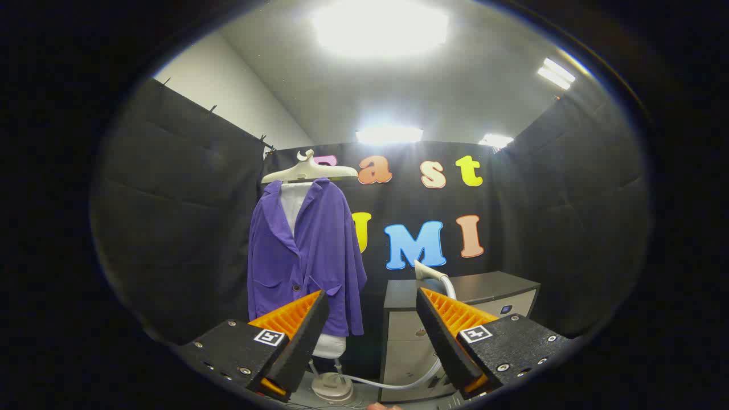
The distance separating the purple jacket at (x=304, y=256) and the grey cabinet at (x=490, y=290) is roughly 60.1 centimetres.
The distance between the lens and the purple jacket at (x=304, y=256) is 51.8 centimetres.
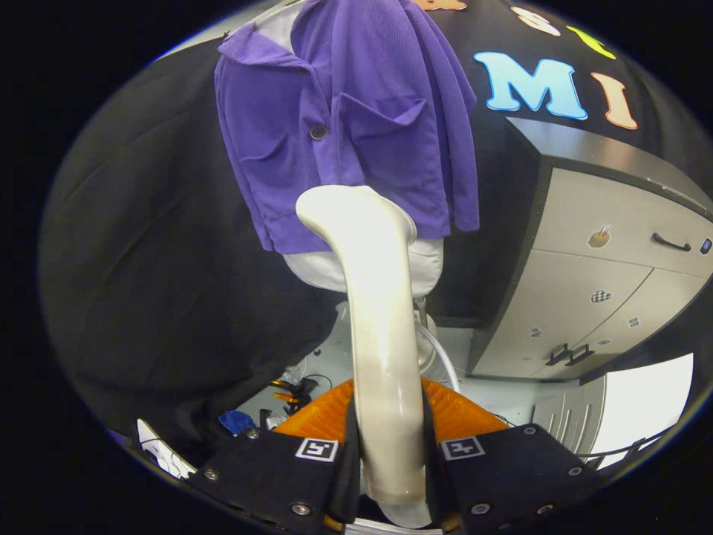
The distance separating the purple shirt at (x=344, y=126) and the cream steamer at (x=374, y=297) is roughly 24.2 centimetres.
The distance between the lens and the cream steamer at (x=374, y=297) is 12.1 centimetres.
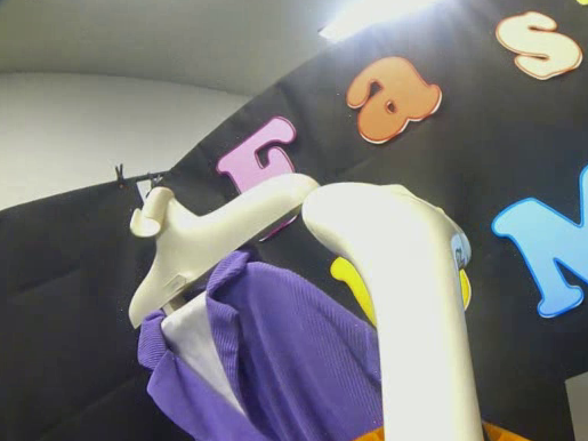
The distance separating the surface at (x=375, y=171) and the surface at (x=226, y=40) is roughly 245.7 centimetres.
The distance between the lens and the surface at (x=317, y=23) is 277.5 centimetres.
